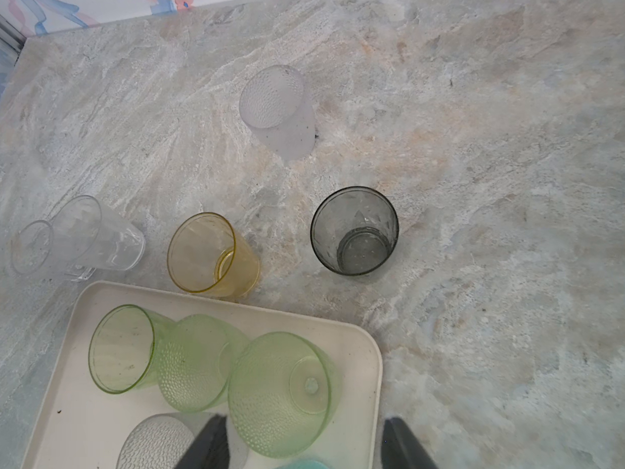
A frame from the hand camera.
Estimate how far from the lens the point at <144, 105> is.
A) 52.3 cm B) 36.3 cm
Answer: A
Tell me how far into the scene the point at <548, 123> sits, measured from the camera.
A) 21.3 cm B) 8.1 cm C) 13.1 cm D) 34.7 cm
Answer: D
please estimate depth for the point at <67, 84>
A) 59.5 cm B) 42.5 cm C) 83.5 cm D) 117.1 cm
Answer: A
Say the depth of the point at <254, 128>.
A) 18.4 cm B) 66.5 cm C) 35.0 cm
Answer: C
